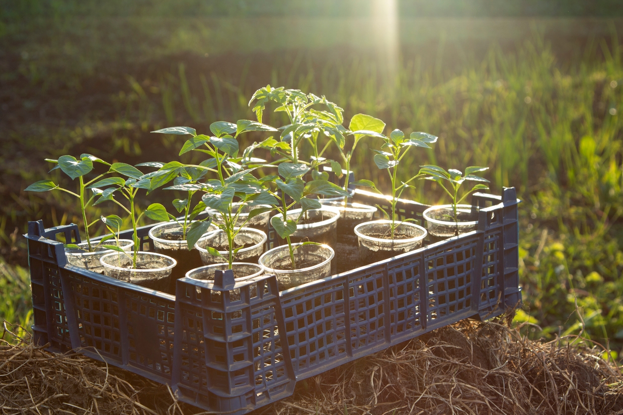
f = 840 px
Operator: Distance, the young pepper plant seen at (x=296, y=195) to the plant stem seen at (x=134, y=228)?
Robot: 18.1 cm.
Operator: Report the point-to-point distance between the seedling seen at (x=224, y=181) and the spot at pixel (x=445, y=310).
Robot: 28.4 cm.
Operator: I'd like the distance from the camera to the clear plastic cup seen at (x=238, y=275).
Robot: 80.7 cm.
